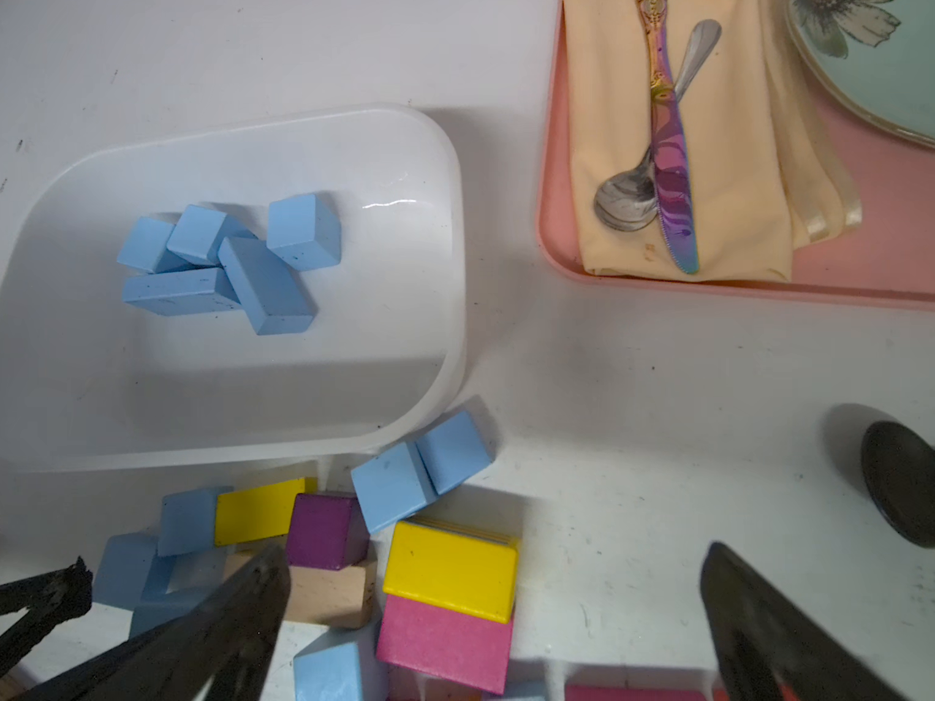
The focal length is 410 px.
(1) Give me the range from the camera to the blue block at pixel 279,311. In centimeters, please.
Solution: 23.2 cm
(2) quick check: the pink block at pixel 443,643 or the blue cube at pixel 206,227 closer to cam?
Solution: The pink block
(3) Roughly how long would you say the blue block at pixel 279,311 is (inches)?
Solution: 2.5 in
